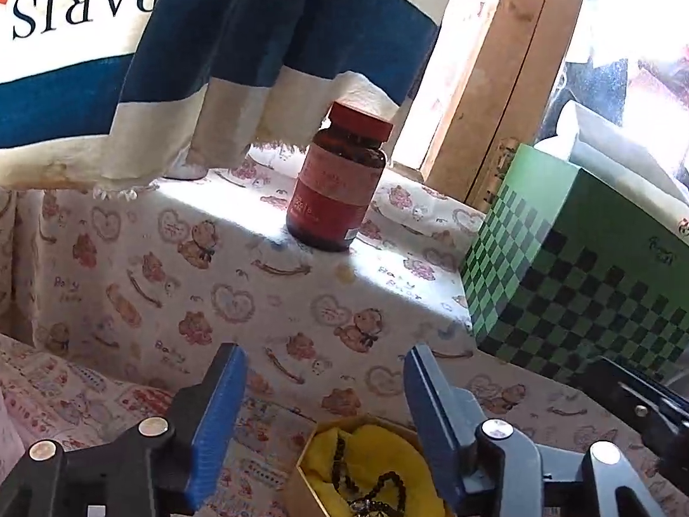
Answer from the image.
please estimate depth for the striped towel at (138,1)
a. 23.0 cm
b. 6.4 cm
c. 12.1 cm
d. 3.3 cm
a
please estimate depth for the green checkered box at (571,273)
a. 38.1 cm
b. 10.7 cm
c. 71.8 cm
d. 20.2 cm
d
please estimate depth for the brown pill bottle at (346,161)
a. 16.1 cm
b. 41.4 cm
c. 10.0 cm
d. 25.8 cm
d
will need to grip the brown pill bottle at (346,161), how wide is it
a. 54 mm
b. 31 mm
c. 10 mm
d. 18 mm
a
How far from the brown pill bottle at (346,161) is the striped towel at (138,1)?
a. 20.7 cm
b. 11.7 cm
a
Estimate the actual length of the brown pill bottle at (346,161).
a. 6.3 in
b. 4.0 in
b
